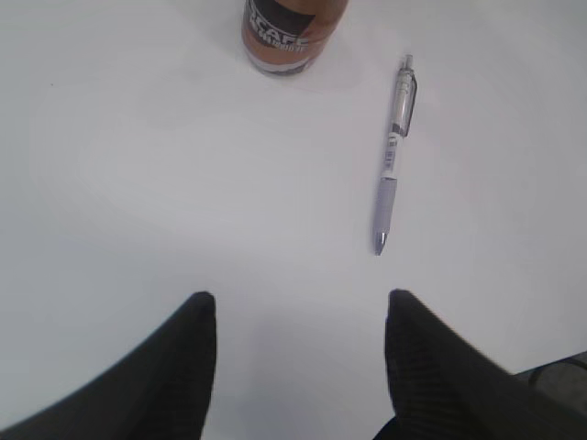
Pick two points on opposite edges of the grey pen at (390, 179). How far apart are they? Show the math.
True size: about 14.3 cm
Edge pixels: (378, 255), (411, 56)
Size in pixels = sqrt((411 - 378)^2 + (255 - 56)^2) = 202 px
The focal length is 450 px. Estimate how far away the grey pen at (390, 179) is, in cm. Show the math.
Depth = focal length * true size / size in pixels = 450 * 14.3 / 202 = 31.9 cm
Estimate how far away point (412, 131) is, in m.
0.32
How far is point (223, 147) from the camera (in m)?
0.29
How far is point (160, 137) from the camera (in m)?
0.28
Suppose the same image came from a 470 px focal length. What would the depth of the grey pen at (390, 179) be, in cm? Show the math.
Depth = focal length * true size / size in pixels = 470 * 14.3 / 202 = 33.3 cm
